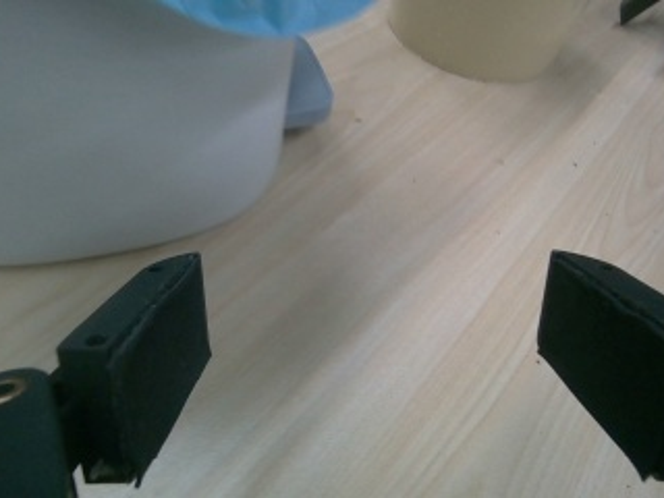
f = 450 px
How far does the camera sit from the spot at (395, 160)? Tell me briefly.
Its depth is about 10.4 in.
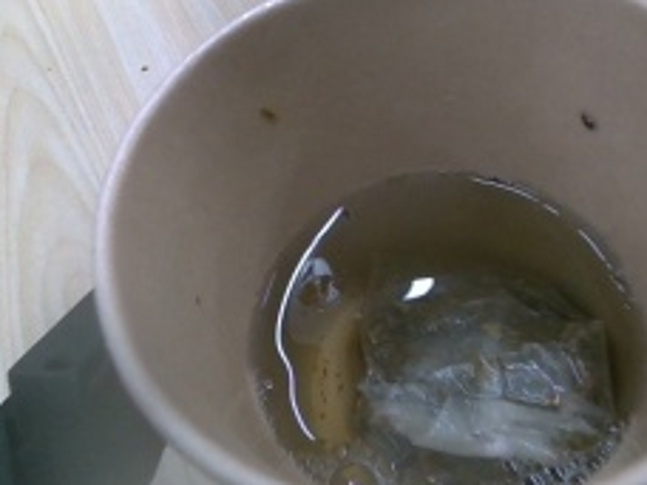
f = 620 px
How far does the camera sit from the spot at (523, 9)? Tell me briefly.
Its depth is about 2.7 in.
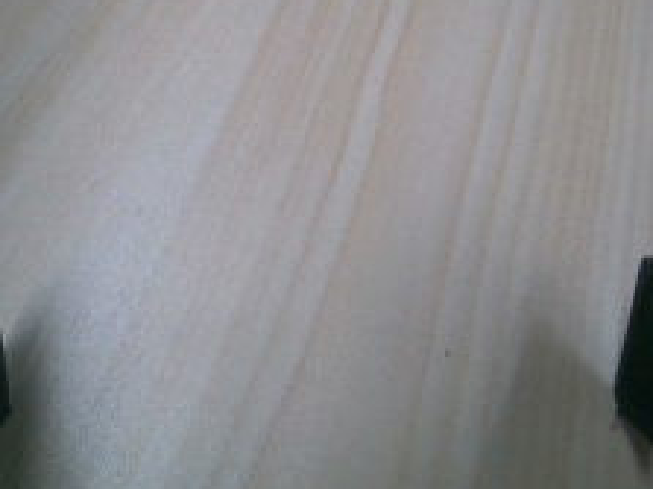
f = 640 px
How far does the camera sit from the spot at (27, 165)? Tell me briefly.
Its depth is about 4.4 in.
